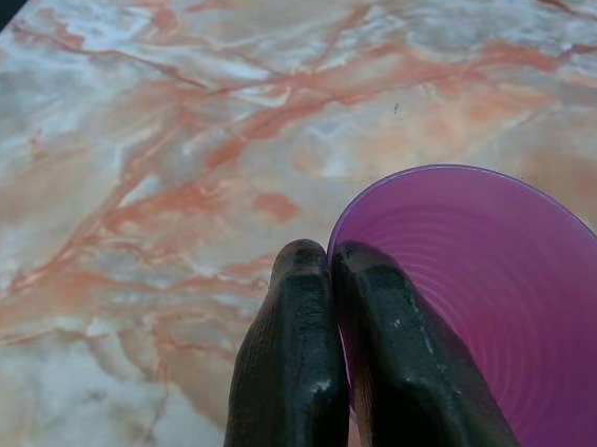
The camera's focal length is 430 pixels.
- the purple plastic cup at (485,313)-the spot at (80,75) closer to camera: the purple plastic cup at (485,313)
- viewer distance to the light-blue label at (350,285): light-blue label not visible
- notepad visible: no
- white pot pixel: not in this picture
